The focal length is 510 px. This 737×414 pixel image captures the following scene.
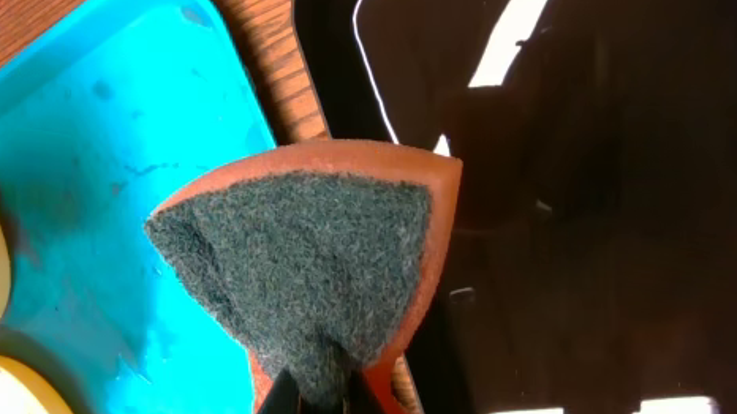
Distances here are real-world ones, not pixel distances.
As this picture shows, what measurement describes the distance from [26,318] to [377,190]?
36.2 cm

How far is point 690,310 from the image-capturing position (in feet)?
0.659

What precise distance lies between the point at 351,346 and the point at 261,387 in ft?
0.067

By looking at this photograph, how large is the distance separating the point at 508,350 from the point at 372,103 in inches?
4.75

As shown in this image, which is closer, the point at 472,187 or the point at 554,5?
the point at 554,5

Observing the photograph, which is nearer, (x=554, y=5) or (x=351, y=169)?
(x=351, y=169)

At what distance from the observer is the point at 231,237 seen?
8.5cm

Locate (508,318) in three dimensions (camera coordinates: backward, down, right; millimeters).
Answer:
(-224, 47, 59)

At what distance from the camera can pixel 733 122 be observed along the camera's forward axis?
0.596 ft

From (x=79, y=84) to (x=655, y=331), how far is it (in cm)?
30.1

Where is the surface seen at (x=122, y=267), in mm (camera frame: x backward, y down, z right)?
(-294, 37, -148)

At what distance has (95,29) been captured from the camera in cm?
25.0

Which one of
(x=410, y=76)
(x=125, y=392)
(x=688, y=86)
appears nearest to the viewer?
(x=688, y=86)

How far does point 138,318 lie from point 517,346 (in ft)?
0.712

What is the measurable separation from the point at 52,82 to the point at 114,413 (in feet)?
0.717

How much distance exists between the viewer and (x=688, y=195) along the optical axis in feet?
0.627

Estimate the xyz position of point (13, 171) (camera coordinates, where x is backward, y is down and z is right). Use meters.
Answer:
(-0.305, -0.023, -0.226)

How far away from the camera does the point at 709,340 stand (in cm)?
20.1

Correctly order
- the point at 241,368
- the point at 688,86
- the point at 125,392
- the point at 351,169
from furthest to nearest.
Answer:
the point at 125,392 → the point at 241,368 → the point at 688,86 → the point at 351,169

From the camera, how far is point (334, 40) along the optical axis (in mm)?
199

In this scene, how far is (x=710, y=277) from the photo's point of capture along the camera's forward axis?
0.196 m

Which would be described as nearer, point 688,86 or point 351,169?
point 351,169

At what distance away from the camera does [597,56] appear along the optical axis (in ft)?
0.619
